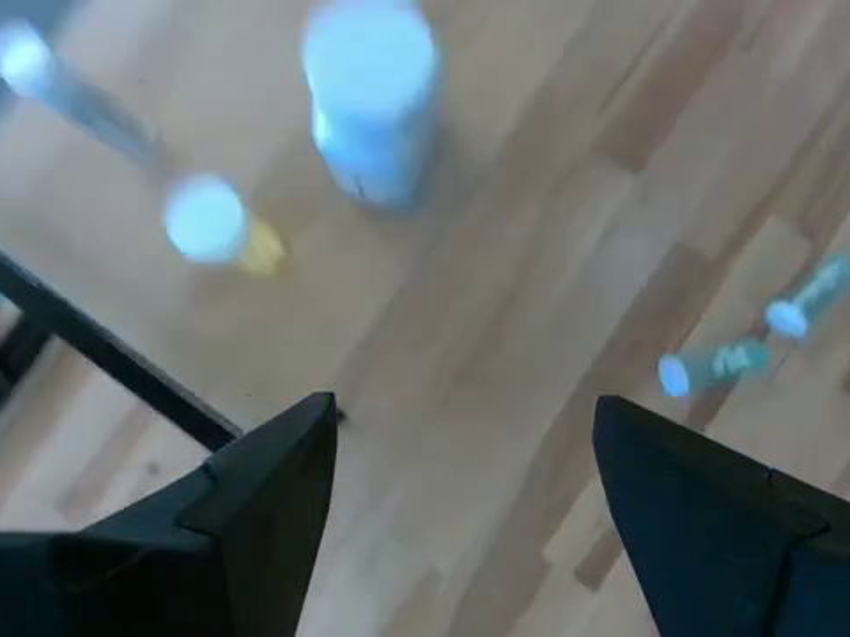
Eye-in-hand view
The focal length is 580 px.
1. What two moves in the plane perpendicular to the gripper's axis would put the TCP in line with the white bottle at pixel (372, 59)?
Left 0.026 m / up 0.071 m
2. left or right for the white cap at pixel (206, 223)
Left
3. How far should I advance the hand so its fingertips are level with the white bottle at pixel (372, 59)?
0.086 m
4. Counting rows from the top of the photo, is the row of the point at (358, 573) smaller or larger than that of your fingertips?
Larger
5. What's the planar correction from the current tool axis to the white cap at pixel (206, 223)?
Left 0.083 m / up 0.022 m
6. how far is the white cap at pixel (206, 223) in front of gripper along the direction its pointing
0.091 m
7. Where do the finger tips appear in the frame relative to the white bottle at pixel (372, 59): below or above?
Below
